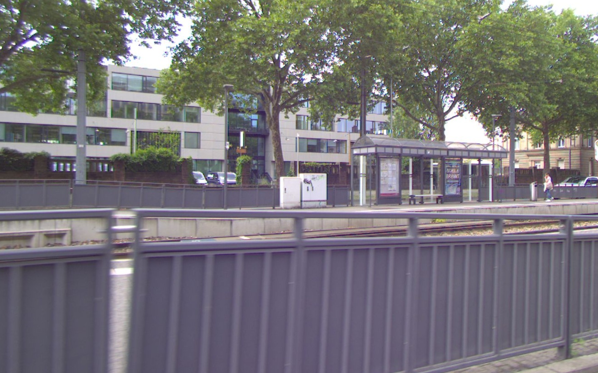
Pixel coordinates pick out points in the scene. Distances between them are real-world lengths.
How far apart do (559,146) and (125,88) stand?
61.8 m

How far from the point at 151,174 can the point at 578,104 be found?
117 ft

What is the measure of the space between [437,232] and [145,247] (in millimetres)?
8186

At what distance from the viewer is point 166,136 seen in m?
67.6

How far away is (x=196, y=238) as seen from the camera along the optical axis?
36.9 feet

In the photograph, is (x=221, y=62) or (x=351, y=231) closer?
(x=351, y=231)

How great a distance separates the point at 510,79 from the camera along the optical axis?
27.7 meters

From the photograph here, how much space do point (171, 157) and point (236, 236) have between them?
80.0 feet

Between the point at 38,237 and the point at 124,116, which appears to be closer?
the point at 38,237

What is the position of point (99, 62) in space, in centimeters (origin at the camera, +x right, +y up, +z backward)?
(-1141, 686, -2631)

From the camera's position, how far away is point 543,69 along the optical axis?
29.9 m

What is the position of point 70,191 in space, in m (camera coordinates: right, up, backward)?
(-7.42, -0.15, -15.19)

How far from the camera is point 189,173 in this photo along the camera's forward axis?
3504cm

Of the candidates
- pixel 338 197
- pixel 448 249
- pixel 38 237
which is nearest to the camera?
pixel 448 249

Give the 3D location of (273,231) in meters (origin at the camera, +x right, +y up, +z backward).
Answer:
(-0.70, -1.21, -12.85)

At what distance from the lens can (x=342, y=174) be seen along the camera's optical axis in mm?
41381

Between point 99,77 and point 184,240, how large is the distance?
2063 cm

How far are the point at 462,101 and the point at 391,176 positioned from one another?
2591 cm

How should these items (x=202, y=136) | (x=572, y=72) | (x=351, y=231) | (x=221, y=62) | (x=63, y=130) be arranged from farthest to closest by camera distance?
(x=202, y=136), (x=63, y=130), (x=572, y=72), (x=221, y=62), (x=351, y=231)

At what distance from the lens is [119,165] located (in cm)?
3283

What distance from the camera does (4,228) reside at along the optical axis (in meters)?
10.8

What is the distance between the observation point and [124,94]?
6487cm

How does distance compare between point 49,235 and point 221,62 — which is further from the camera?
point 221,62
